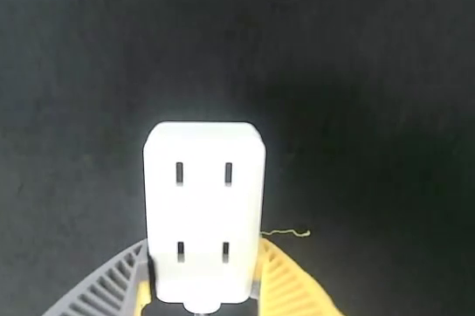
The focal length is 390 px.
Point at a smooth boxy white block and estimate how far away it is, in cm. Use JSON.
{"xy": [204, 168], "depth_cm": 11.0}
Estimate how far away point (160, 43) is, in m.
0.167
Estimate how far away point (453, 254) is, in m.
0.150
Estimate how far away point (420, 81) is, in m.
0.144
